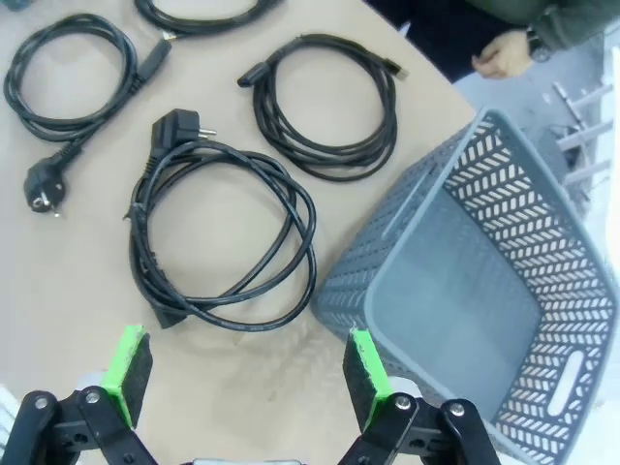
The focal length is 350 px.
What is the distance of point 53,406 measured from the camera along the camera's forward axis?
0.227 ft

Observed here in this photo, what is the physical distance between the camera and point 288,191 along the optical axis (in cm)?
31.9

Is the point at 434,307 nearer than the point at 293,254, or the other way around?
the point at 293,254

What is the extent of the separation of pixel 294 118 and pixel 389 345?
9.41 inches

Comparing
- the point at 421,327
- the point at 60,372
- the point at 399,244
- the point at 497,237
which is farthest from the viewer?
the point at 497,237

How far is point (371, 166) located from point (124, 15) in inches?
12.66

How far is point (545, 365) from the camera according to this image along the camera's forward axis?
1.130 ft

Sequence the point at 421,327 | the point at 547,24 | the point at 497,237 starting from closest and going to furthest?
the point at 421,327
the point at 497,237
the point at 547,24

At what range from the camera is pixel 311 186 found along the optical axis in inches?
12.93

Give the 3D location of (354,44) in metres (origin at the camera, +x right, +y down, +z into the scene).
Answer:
(0.051, -0.227, 0.361)

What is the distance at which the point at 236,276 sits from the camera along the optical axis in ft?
0.96

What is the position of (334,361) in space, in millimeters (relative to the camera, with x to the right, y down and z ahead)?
(22, 110, 309)

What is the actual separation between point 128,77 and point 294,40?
17.8 cm

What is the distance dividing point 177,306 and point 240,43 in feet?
0.90

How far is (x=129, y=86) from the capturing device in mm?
269

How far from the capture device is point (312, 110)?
1.123ft

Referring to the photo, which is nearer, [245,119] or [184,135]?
[184,135]

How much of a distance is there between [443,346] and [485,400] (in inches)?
4.08

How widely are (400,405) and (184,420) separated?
23.9 cm

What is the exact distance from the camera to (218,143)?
0.924ft

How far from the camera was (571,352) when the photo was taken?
1.065 ft

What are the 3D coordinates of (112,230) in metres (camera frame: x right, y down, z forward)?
(-0.165, -0.009, 0.264)

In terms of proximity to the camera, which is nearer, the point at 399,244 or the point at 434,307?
the point at 399,244
